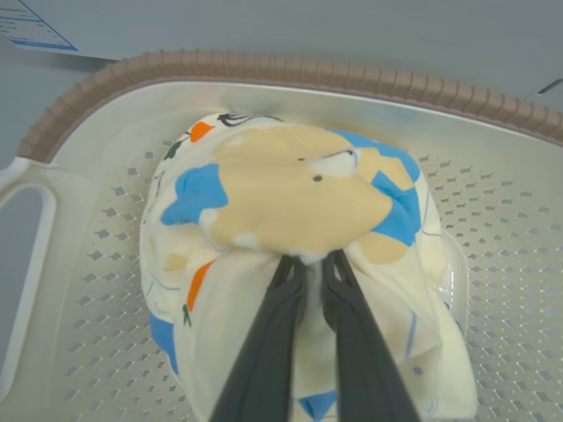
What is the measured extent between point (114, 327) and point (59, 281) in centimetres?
4.7

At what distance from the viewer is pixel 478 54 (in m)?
0.159

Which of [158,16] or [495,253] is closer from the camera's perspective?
[495,253]

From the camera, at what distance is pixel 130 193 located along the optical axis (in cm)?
18.5

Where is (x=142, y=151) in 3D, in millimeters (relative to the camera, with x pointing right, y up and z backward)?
(-79, 34, -174)

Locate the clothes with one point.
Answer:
[293,193]

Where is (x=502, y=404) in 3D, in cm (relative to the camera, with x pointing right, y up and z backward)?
(12.4, -11.0, -14.8)

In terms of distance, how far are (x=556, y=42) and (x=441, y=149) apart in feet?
0.280

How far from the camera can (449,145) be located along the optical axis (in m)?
0.141

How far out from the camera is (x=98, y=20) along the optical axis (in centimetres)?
22.8

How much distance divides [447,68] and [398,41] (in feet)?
0.134

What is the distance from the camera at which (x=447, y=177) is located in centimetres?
16.4

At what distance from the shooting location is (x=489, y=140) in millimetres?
127

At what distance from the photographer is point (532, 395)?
13.4 cm

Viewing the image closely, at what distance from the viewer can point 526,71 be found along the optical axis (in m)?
0.159

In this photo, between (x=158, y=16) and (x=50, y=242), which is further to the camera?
(x=158, y=16)

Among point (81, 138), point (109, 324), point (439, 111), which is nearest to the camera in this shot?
point (439, 111)

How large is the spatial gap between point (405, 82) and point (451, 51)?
80 mm
